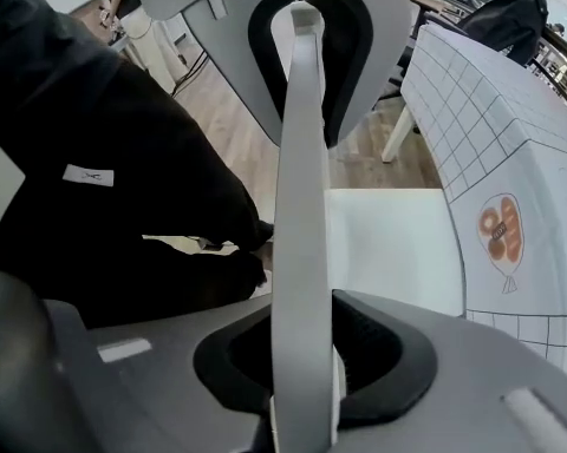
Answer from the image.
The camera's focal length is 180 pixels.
Query: Estimate, in the real 3D scene, the distance from the spot at (x=434, y=127) to the spot at (x=254, y=153). Measure in cm.
Result: 95.4
Query: Estimate, in the real 3D scene, the distance from the spot at (x=399, y=151) to the spot at (x=200, y=104). Measure in cm.
Result: 162.6
Query: Estimate, in the real 3D scene, the distance from the spot at (x=334, y=46) to the spot at (x=424, y=168). Measure in cm.
Result: 115.8
